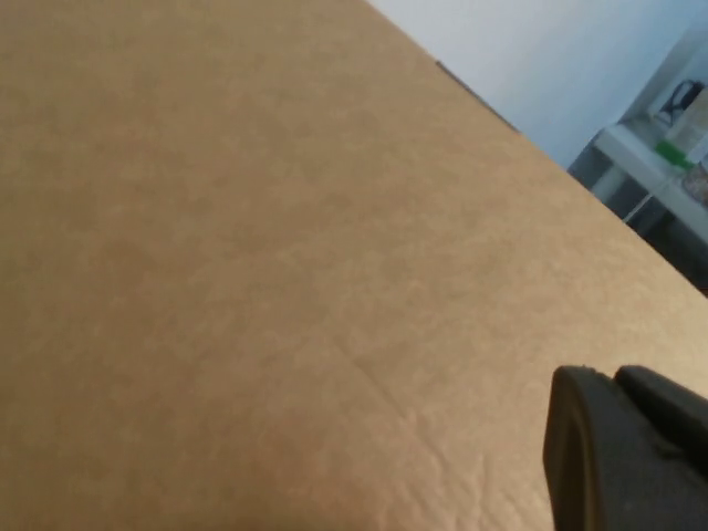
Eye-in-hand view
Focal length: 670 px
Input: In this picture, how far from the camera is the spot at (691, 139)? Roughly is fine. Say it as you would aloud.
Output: Ninety-seven centimetres.
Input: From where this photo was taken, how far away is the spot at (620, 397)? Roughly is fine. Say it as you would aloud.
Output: Ten centimetres.
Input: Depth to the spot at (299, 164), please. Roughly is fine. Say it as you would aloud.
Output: Twenty centimetres.
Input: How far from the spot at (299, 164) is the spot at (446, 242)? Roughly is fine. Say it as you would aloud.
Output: Five centimetres.
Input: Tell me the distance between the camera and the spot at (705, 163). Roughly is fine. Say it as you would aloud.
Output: Ninety-six centimetres.
